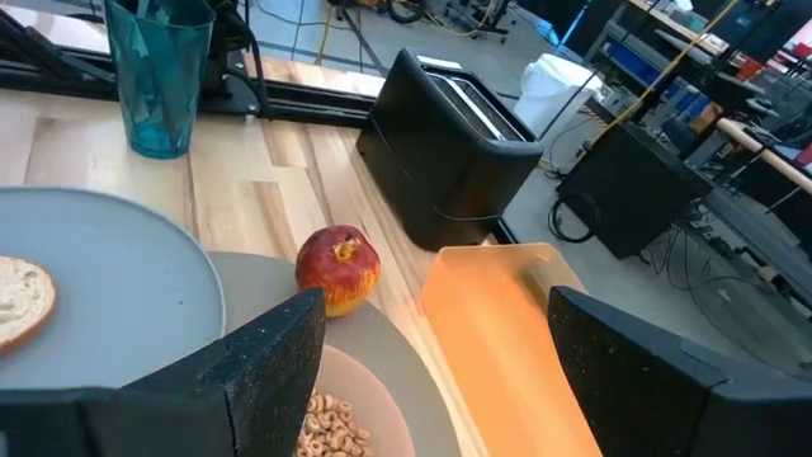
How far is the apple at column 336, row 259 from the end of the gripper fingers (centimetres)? 24.6 cm
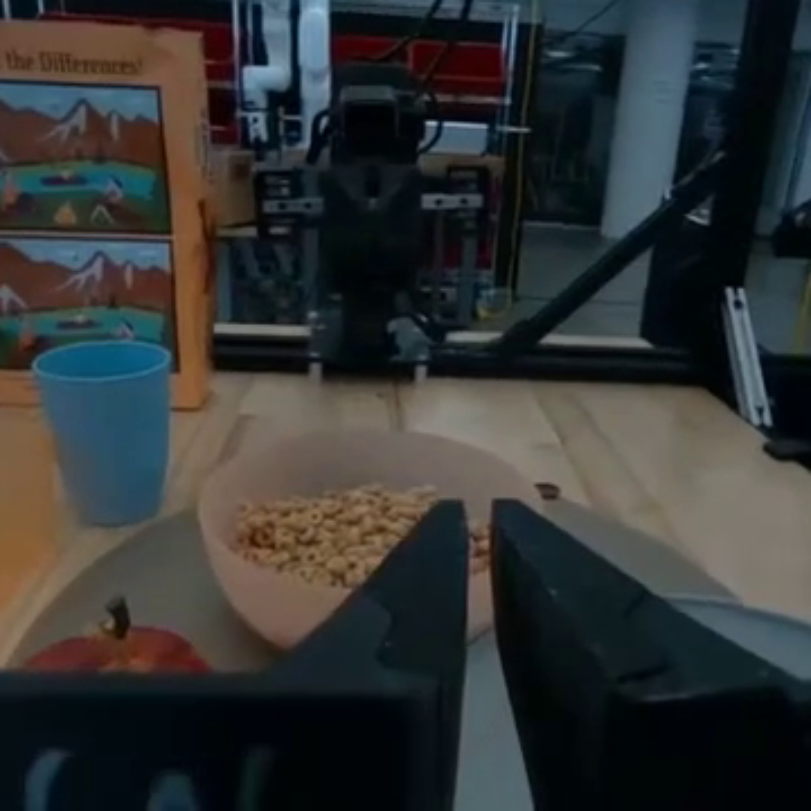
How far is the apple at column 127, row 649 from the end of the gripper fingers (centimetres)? 17.2 cm
